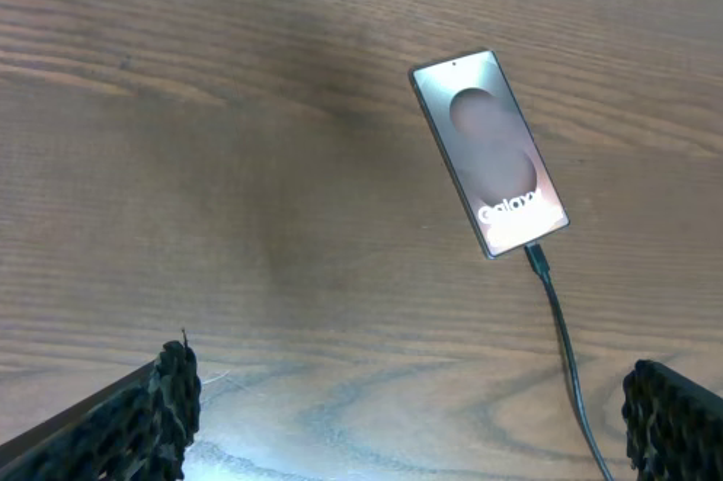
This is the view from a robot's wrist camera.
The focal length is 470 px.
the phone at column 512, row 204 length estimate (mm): 161
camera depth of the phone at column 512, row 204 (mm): 374
